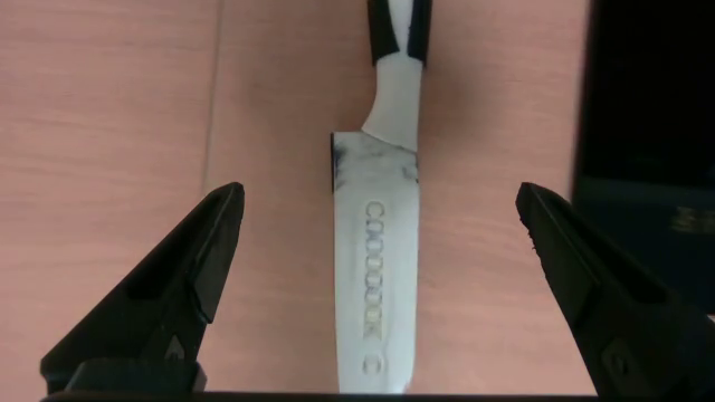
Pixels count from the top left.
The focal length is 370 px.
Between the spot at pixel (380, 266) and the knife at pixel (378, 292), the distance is 14 mm.
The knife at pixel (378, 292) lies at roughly 196 mm from the camera.
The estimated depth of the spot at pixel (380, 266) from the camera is 196 mm.
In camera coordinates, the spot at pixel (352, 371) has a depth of 198 mm.
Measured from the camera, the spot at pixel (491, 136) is 210 mm away.
